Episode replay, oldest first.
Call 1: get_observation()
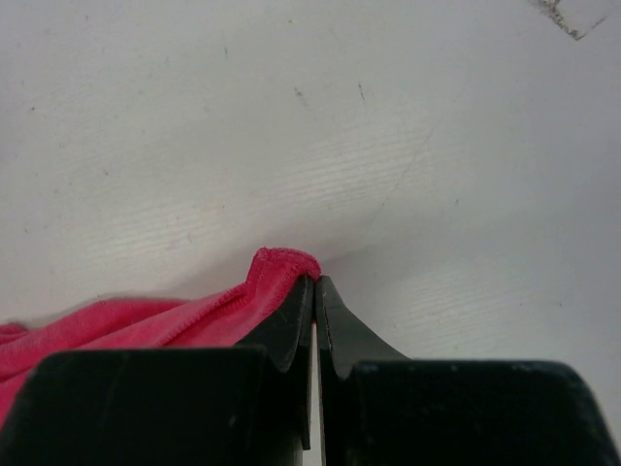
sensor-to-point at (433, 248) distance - 260 mm
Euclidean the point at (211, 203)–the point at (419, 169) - 147 mm
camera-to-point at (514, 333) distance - 259 mm
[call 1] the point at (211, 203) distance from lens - 273 mm
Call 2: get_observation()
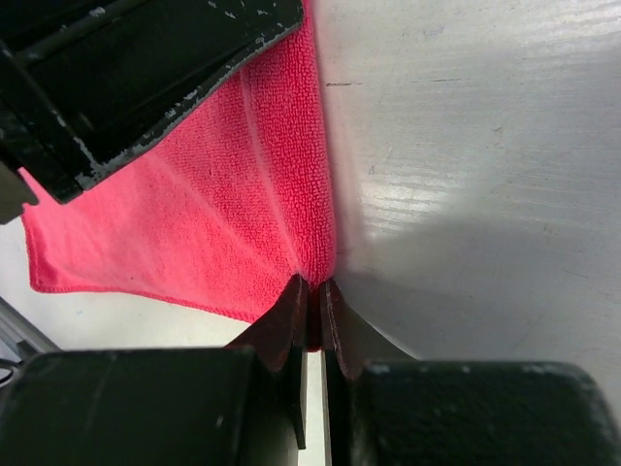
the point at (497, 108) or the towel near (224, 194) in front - the point at (497, 108)
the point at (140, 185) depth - 198 mm
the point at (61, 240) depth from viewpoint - 282 mm
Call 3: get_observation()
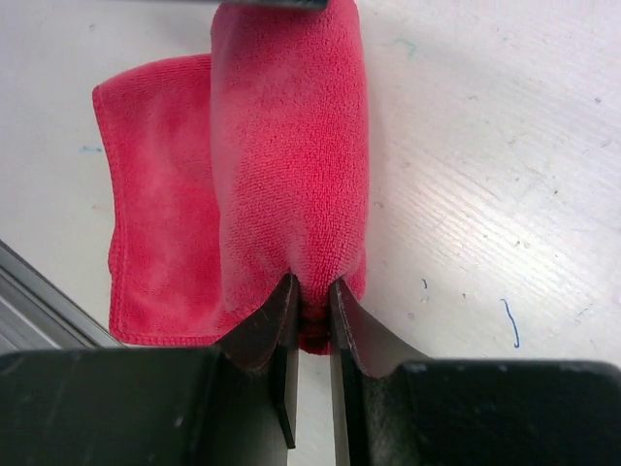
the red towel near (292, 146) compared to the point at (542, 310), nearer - the red towel near (292, 146)
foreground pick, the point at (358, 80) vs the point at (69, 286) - the point at (358, 80)
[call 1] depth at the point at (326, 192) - 264 mm
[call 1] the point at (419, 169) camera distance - 256 mm
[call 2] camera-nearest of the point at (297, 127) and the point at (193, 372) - the point at (193, 372)
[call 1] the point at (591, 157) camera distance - 244 mm
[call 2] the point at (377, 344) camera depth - 83 mm
